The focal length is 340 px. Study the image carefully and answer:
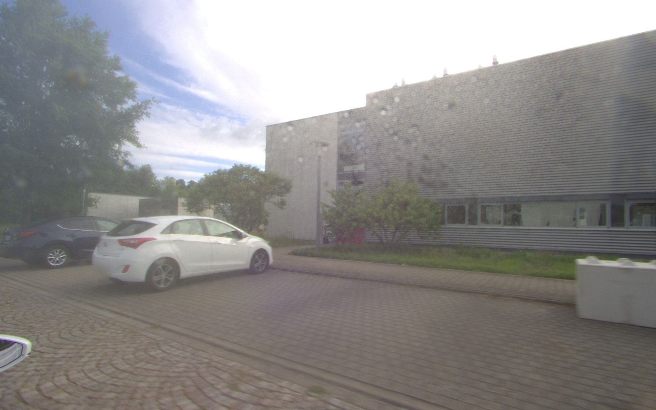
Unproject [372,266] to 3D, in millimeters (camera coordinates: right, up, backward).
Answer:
(1312, -1599, -10060)

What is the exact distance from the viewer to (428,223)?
13.8 metres

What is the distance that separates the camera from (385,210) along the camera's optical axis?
40.1 feet

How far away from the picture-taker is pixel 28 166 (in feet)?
53.1

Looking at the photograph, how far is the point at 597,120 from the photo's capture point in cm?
1380

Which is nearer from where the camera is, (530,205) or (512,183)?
(512,183)

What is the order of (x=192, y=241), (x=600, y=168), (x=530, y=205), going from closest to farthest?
(x=192, y=241)
(x=600, y=168)
(x=530, y=205)

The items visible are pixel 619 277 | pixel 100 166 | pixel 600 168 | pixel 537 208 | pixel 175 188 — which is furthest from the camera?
pixel 175 188

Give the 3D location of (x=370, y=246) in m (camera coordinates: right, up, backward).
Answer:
(1.97, -1.60, -15.67)

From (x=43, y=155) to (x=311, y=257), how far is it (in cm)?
1214

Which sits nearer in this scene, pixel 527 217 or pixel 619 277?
pixel 619 277

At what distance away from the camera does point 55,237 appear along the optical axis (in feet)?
30.9

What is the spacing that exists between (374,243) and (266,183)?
228 inches

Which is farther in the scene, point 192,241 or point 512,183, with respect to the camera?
point 512,183

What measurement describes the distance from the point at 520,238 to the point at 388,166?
24.3 feet

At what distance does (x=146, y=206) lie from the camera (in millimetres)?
42431

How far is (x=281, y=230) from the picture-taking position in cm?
2299

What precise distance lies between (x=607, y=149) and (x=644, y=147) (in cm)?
111

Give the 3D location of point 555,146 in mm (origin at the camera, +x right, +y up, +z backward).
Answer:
(9815, 2722, -14534)

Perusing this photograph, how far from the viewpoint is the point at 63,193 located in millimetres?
16446

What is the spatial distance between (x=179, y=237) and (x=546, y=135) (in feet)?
50.0

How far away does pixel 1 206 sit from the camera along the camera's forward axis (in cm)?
3813

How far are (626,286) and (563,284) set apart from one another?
2936 mm
